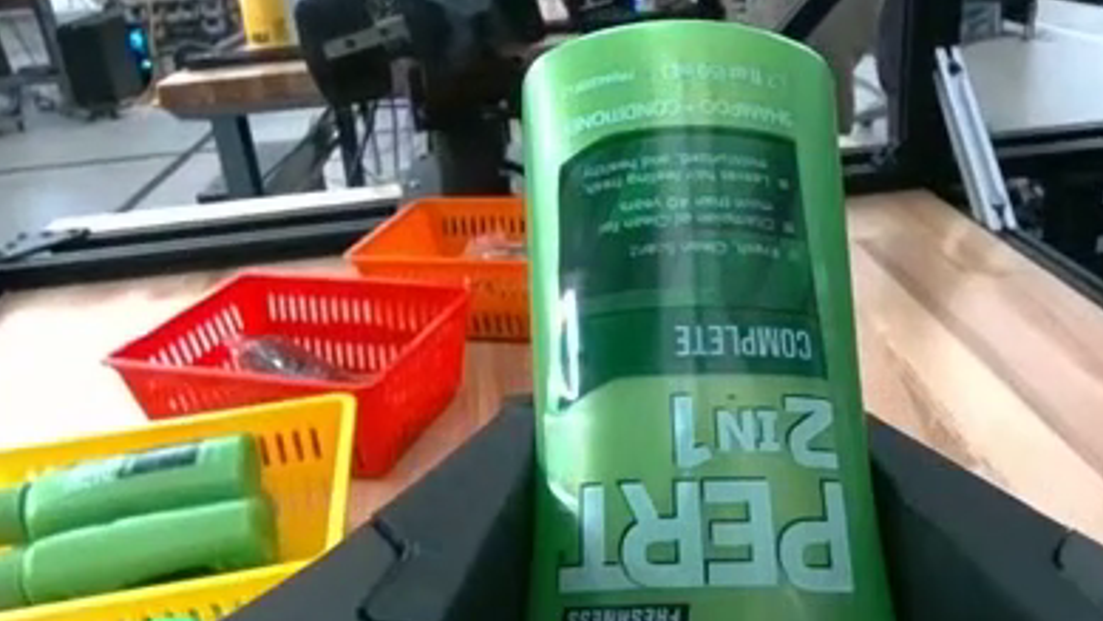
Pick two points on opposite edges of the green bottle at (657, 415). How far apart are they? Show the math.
Physical size: about 3.2 cm
Opposite edges: (534, 415), (863, 415)
Apparent size = 863 - 534 = 329 px
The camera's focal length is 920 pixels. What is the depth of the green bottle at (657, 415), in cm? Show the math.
Distance from the camera = focal length * physical size / apparent size = 920 * 3.2 / 329 = 8.9 cm
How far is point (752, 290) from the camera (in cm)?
9.0
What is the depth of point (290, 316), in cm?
63.2
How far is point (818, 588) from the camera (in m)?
0.078
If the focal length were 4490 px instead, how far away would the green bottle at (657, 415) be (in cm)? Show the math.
Distance from the camera = focal length * physical size / apparent size = 4490 * 3.2 / 329 = 43.7 cm
